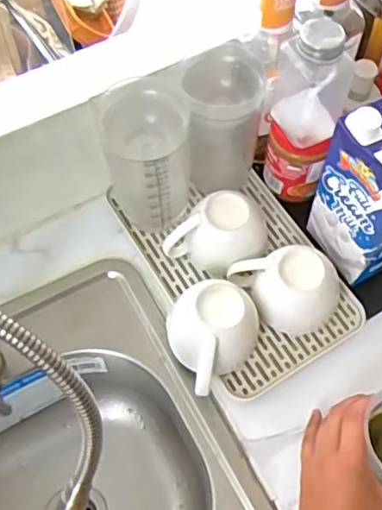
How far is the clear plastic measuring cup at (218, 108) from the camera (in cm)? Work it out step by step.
Opposite edges: (221, 45), (236, 190)
Physical span ~ 16.2 cm
Span in pixels = sqrt((236 - 221)**2 + (190 - 45)**2) = 146 px
Focal length ~ 580 px
Distance = focal length * physical span / span in pixels = 580 * 16.2 / 146 = 64.4 cm
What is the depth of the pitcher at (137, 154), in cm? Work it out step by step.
Opposite edges: (140, 77), (149, 232)
Physical span ~ 16.5 cm
Span in pixels = sqrt((149 - 140)**2 + (232 - 77)**2) = 155 px
Distance = focal length * physical span / span in pixels = 580 * 16.5 / 155 = 61.7 cm
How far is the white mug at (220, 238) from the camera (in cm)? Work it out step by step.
Opposite edges: (162, 243), (267, 243)
Physical span ~ 11.8 cm
Span in pixels = 267 - 162 = 105 px
Distance = focal length * physical span / span in pixels = 580 * 11.8 / 105 = 65.2 cm
